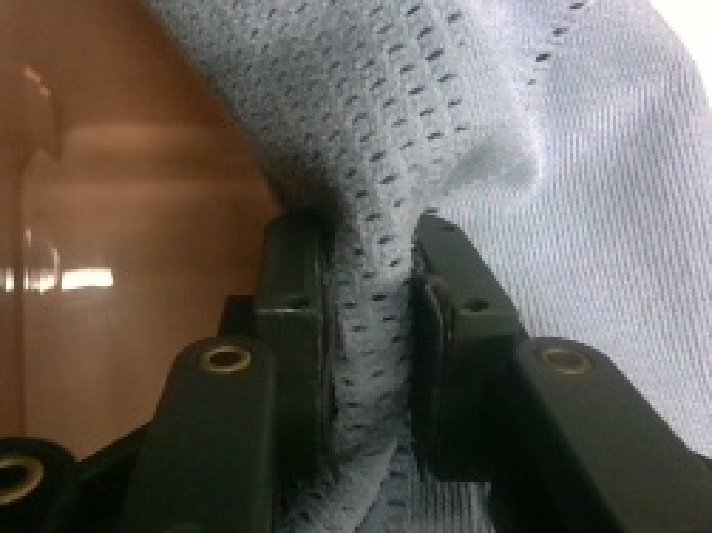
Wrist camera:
From where this photo was taken, how far away is the point at (435, 146)? (in cm) Answer in JSON. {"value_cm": 9.4}
Which of the point at (46, 146) and the point at (367, 523) is at the greater distance from the camera? Answer in JSON. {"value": "point at (46, 146)"}
Camera-wise, the point at (446, 352) or the point at (12, 381), which is closer? Answer in JSON. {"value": "point at (446, 352)"}
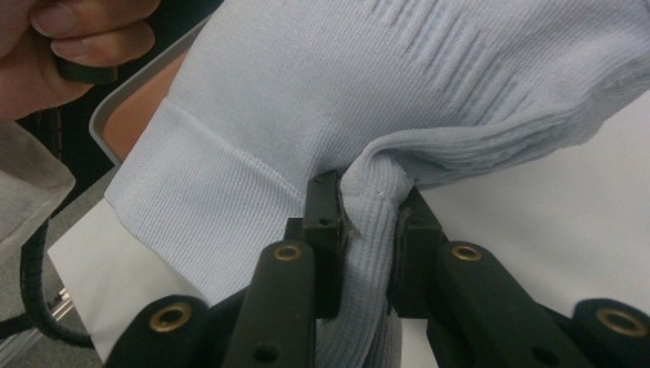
From where this photo was taken, how far away is the point at (42, 39)? (in cm) Answer in JSON. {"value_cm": 13.9}
Which of the point at (273, 65) and the point at (454, 302) is at the greater distance from the camera? Answer in JSON. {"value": "point at (273, 65)"}
Camera-wise, the point at (140, 278) or the point at (445, 57), which is closer? Answer in JSON. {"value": "point at (445, 57)"}
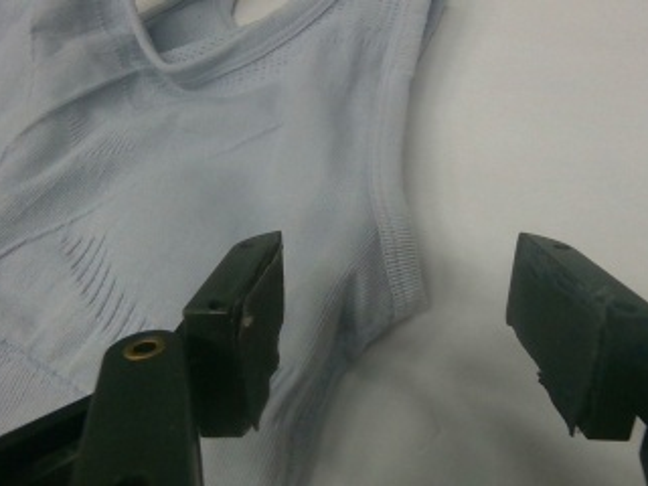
From where this photo was taken, how far away is the point at (312, 314)? (in cm) Answer in JSON. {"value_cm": 13.6}
Which of the point at (203, 65) and the point at (96, 284) is at the greater distance from the camera? Answer in JSON. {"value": "point at (203, 65)"}
Camera-wise, the point at (57, 337) or the point at (331, 420), which is closer? Answer in JSON. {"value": "point at (331, 420)"}
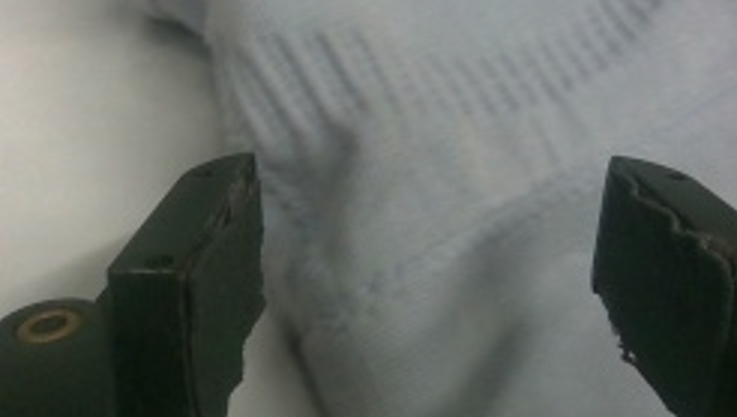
From where this photo was taken, how far away is the point at (648, 193)? (in cm) Answer in JSON. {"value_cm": 8.8}
Which of the point at (465, 229) and the point at (657, 16) is at the greater distance from the camera? Answer in JSON. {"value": "point at (657, 16)"}
Camera-wise, the point at (343, 40) or the point at (274, 274), which is closer? Answer in JSON. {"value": "point at (274, 274)"}
